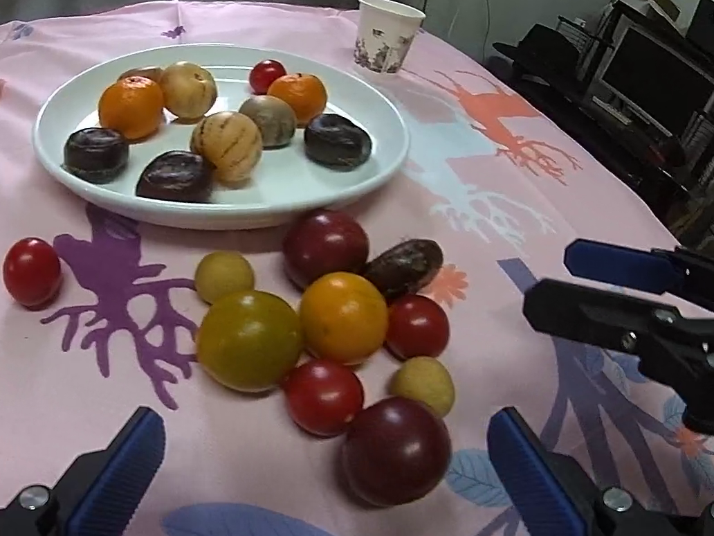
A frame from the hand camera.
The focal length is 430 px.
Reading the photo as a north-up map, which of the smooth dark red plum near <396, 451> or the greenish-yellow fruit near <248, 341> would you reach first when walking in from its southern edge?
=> the smooth dark red plum
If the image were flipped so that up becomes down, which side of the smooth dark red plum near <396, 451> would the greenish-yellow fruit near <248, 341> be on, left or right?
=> left
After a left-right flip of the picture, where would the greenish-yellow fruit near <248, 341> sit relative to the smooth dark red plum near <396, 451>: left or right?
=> right
